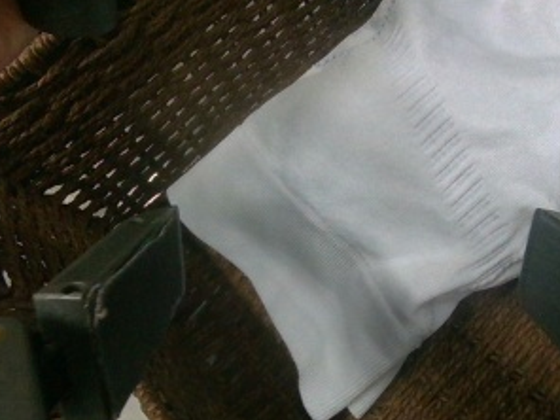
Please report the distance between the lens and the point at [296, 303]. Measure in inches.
7.6
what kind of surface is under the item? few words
Brown woven wicker
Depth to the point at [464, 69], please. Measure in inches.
6.4
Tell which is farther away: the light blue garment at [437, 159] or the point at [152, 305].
light blue garment at [437, 159]
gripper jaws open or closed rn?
Open
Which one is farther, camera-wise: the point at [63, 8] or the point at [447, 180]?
point at [447, 180]
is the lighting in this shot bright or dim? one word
Dim
